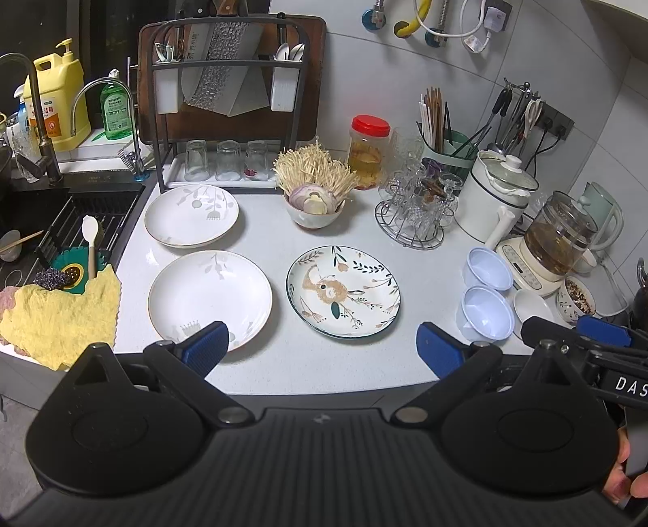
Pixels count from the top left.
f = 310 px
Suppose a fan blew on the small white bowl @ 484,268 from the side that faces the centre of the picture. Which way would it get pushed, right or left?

Right.

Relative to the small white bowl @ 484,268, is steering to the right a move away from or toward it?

Toward.

